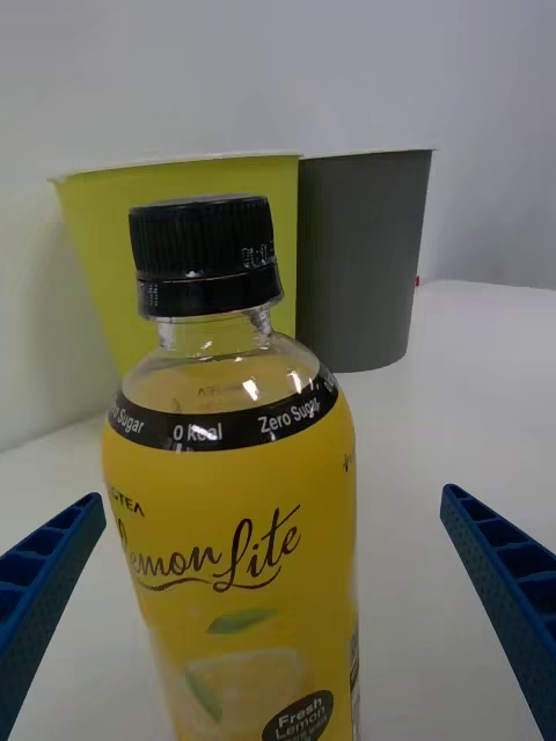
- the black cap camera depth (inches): 3
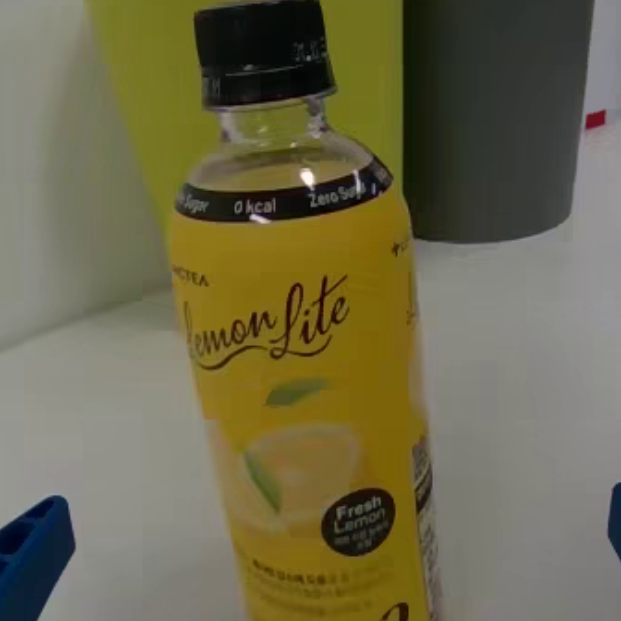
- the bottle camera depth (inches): 6
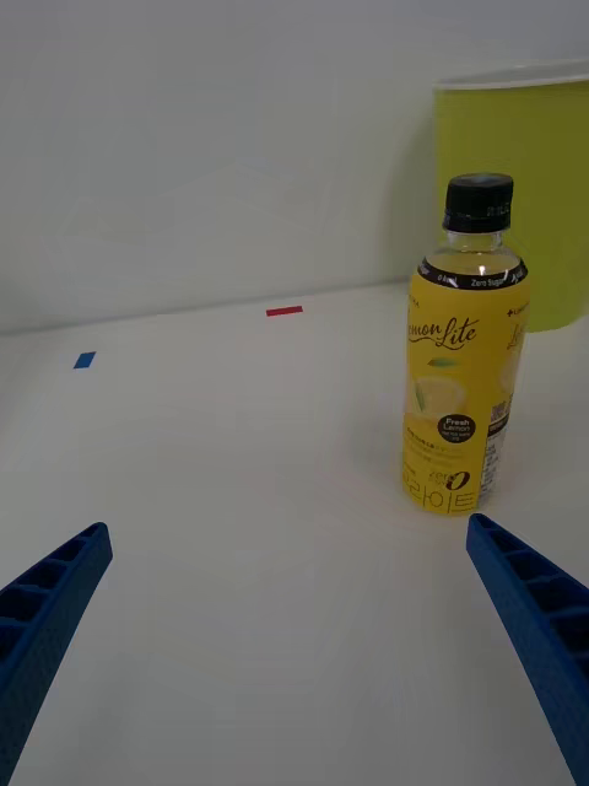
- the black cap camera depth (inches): 9
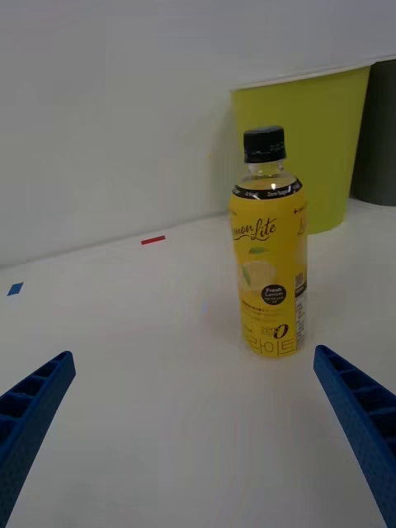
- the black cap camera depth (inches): 9
